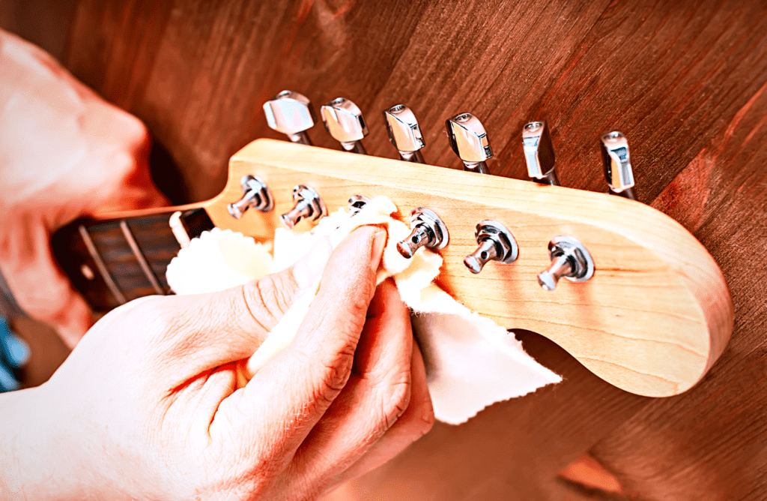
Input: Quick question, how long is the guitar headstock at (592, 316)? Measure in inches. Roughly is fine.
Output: 7
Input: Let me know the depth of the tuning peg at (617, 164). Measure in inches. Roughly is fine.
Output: 9
